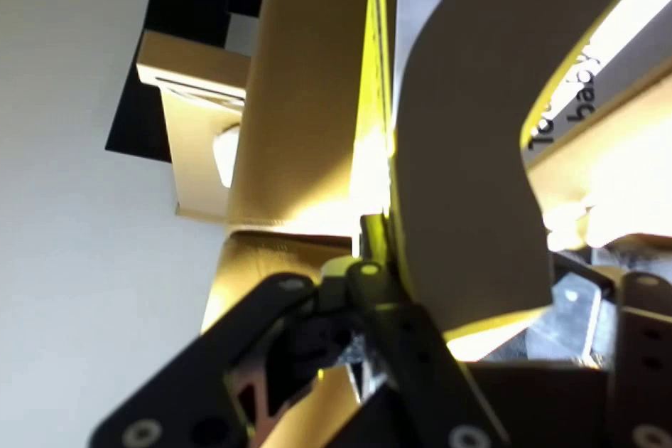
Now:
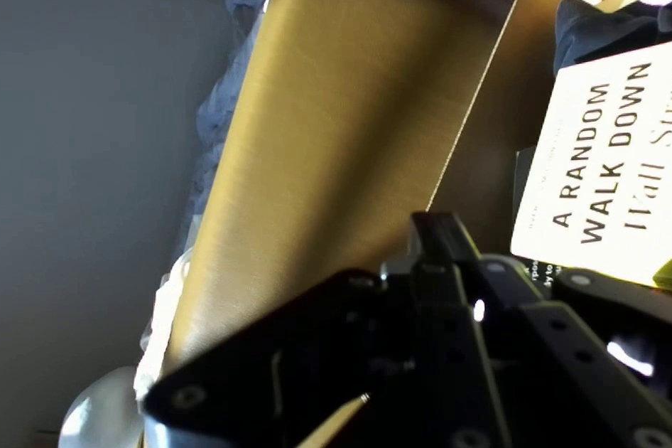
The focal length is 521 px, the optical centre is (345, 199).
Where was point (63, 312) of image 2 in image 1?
out of view
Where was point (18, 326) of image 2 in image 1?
out of view
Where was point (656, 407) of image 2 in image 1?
on the gripper
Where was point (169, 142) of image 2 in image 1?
hidden
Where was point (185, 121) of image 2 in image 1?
hidden
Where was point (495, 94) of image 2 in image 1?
hidden
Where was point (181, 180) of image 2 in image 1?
hidden
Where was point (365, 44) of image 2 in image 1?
hidden
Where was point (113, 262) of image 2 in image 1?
out of view
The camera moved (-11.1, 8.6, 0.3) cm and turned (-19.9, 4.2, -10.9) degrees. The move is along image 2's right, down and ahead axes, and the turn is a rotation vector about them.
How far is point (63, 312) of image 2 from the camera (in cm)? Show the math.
Same point in image 1: out of view, so can't triangulate
Depth ≈ 201.5 cm
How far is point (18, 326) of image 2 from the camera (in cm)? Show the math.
Same point in image 1: out of view, so can't triangulate
Depth ≈ 197.1 cm
